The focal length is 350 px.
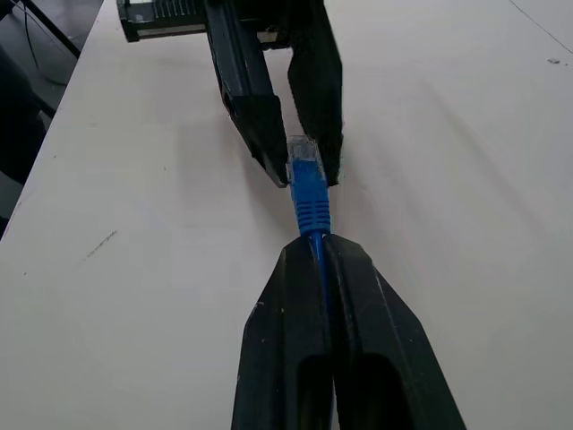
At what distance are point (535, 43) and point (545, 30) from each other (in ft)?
0.10

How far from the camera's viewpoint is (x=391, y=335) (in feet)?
0.20

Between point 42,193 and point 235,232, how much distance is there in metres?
0.10

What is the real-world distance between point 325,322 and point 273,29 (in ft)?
0.42

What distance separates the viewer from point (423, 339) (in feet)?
0.21

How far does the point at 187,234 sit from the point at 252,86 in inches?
3.10

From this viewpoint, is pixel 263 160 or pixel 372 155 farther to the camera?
pixel 372 155

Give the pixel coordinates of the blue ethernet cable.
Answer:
(310, 193)

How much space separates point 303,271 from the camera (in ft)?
0.25

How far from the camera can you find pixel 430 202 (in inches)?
6.99

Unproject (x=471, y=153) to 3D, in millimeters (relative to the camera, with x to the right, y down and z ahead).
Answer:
(109, -35, 202)

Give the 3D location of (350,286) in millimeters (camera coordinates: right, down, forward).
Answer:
(13, 14, 69)

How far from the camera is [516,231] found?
169 millimetres

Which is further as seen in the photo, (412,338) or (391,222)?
(391,222)

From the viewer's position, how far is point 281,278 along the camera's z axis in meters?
0.07

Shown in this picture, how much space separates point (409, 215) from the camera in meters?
0.17

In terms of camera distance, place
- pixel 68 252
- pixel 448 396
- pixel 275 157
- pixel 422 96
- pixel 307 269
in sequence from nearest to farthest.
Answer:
pixel 448 396, pixel 307 269, pixel 275 157, pixel 68 252, pixel 422 96

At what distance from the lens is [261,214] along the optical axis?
17.2 centimetres
